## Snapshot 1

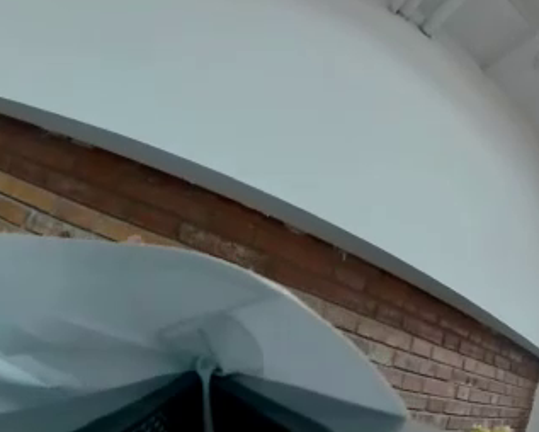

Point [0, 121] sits 47.1 cm from the camera.
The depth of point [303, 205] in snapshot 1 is 55.6 cm.
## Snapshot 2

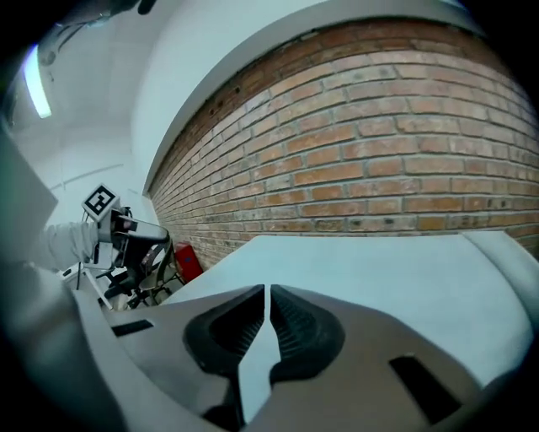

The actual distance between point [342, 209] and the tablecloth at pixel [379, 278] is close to 27.5 cm.
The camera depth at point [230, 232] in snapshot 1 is 62.9 cm.
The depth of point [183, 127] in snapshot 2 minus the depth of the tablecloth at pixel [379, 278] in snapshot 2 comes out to 46.6 cm.
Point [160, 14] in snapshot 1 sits 57.5 cm from the camera.
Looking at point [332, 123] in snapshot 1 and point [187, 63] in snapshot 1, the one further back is point [332, 123] in snapshot 1.
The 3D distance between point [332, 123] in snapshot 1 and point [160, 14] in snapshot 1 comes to 54.5 cm.
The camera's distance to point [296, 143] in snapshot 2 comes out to 39.0 cm.
